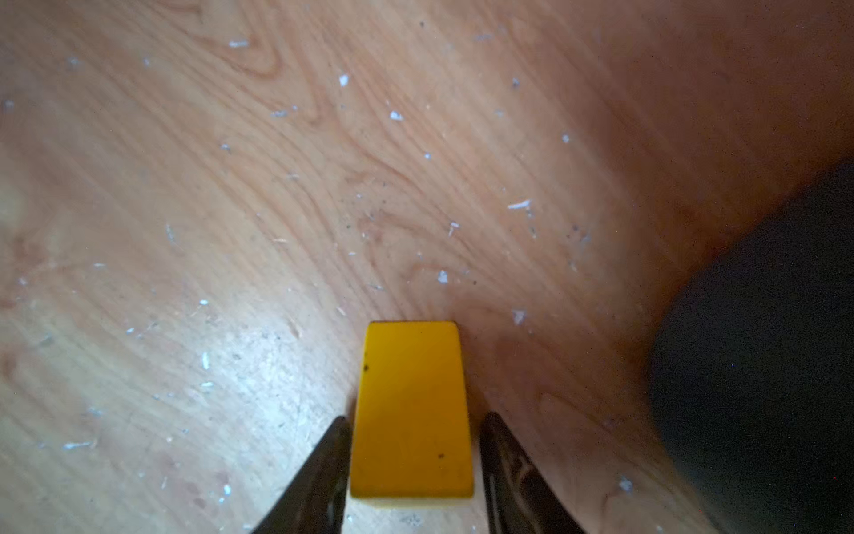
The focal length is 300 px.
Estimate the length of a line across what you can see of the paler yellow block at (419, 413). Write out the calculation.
True span ≈ 2.9 cm
Edge pixels: (356, 414), (467, 413)
Span in pixels = √((467 − 356)² + (414 − 413)²) = 111 px
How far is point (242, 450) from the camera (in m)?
0.10
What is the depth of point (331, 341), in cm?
9.9
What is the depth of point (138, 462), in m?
0.10
